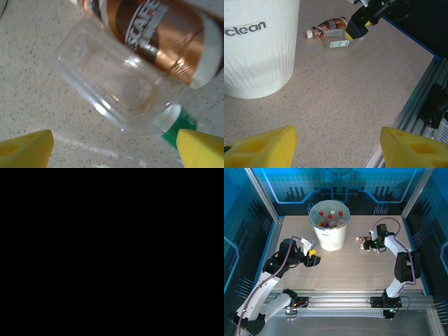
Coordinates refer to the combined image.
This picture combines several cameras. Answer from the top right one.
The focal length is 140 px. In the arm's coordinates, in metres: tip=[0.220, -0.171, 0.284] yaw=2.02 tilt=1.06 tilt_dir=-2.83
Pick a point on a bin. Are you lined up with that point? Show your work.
Bin: pixel (259, 52)
Spot straight below the gripper: (308, 159)
Offset right in the picture: about -0.113 m
Offset up in the picture: about 0.143 m
Picture right, in the arm's axes = (cos(yaw), sin(yaw)) = (cos(2.02), sin(2.02)) = (-0.434, 0.901)
Picture up, in the arm's axes = (-sin(yaw), cos(yaw)) = (-0.901, -0.434)
Move = offset right * picture right + offset up * picture up = -0.113 * (-0.434, 0.901) + 0.143 * (-0.901, -0.434) = (-0.080, -0.164) m
Goal = tip + move = (0.220, -0.171) + (-0.080, -0.164) = (0.140, -0.335) m
Length of the move = sqrt((-0.080)^2 + (-0.164)^2) = 0.182 m
Lined up (within 0.02 m)? 0.182 >= 0.02, so no
